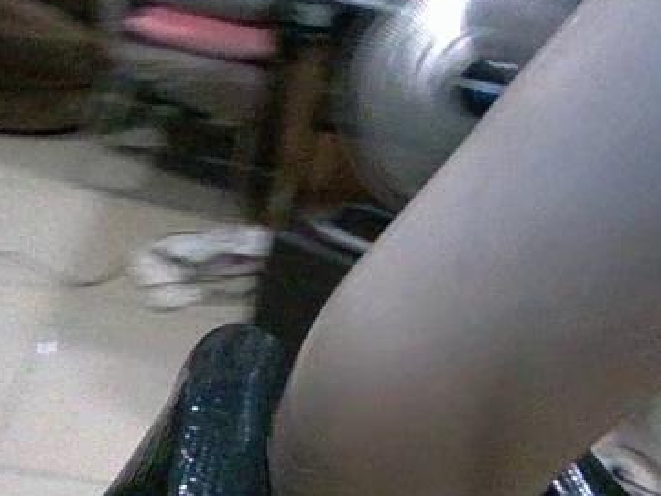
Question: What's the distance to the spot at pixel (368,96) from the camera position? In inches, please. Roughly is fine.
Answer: The camera is 45 inches from the spot at pixel (368,96).

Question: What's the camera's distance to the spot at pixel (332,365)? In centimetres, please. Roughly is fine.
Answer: The depth is 6 centimetres.

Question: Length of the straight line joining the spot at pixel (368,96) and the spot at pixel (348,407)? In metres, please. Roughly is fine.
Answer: Approximately 1.11 metres.

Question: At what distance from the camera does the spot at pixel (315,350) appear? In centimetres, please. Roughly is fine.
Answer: It's about 6 centimetres away.

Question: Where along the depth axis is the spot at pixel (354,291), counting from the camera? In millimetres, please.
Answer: I'd say 63 millimetres.

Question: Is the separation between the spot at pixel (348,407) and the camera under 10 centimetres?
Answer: Yes

